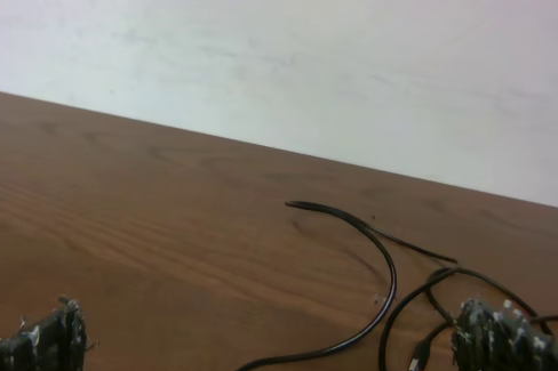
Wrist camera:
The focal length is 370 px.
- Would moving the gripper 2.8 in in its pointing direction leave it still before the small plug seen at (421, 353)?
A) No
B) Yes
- B
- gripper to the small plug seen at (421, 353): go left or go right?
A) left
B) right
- B
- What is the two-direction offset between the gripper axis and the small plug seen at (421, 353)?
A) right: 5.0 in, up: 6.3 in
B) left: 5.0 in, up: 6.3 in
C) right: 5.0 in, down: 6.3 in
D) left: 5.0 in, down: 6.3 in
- C
